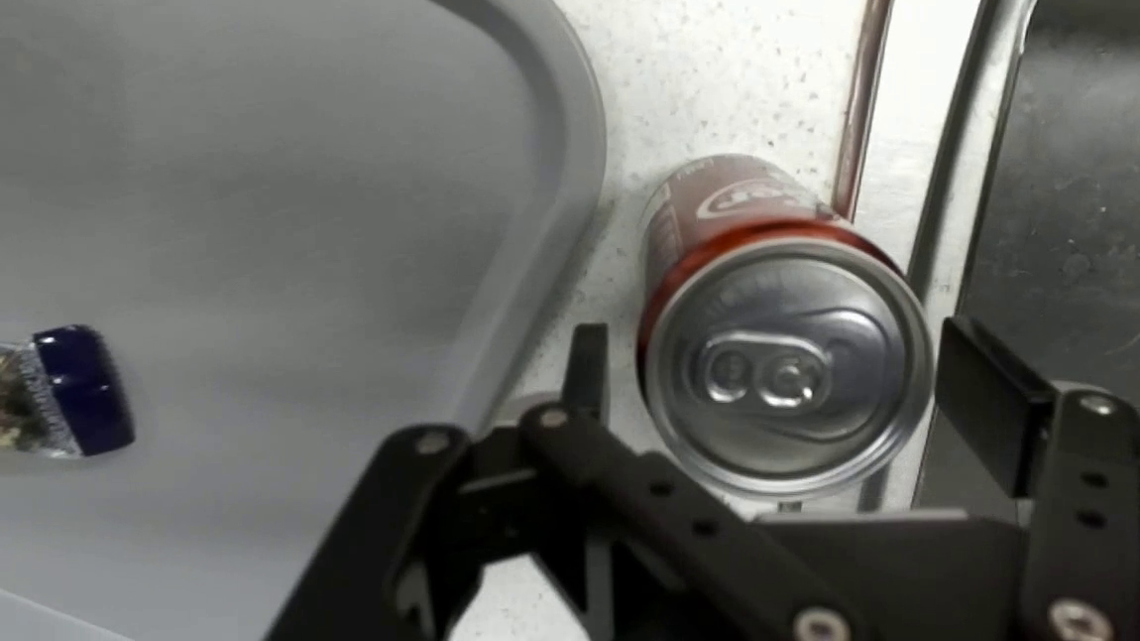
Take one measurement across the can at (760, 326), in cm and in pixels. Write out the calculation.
Physical size ≈ 5.5 cm
Opposite edges: (640, 320), (930, 336)
Size in the image = √((930 - 640)² + (336 - 320)²) = 290 px
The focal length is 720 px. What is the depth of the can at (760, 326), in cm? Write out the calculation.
Depth = focal length × physical size / size in the image = 720 × 5.5 / 290 = 13.7 cm
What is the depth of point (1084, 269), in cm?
36.7
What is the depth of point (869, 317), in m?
0.134
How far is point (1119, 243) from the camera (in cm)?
36.3
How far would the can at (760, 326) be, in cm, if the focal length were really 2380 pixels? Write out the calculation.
Depth = focal length × physical size / size in the image = 2380 × 5.5 / 290 = 45.1 cm
